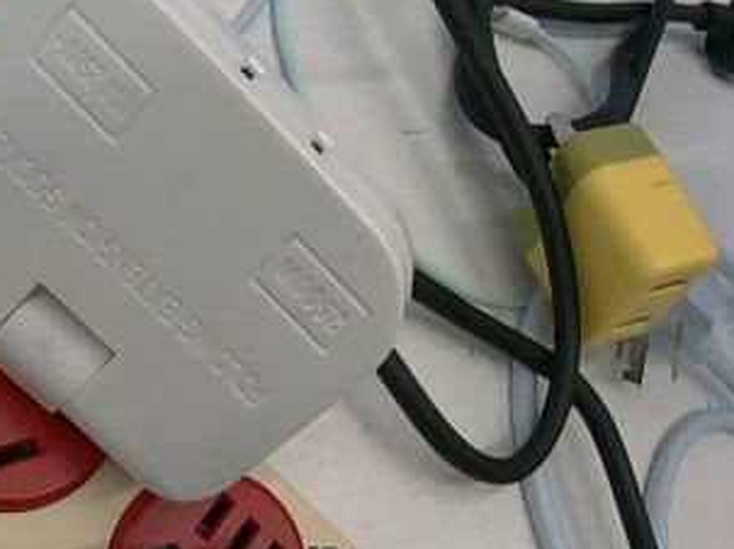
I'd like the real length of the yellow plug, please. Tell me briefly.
Looks like 5.3 cm.

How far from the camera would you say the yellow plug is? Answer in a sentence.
It's about 23.1 cm away.

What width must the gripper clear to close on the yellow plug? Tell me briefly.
Approximately 3.1 cm.

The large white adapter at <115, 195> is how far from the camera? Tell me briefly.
Close to 12.7 cm.

